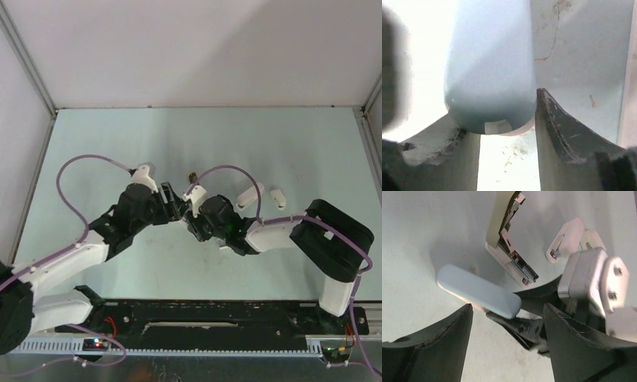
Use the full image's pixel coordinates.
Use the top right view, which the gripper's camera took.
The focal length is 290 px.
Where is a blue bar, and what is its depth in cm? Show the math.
Position in the image: (491, 33)
Edges: (455, 22), (531, 22)
Apparent size = 531 - 455 = 76 px
Real size: about 2.5 cm
Distance from the camera = focal length * real size / apparent size = 290 * 2.5 / 76 = 9.5 cm
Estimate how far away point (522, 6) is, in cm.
10.1
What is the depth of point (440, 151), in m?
0.073
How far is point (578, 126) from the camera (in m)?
0.093
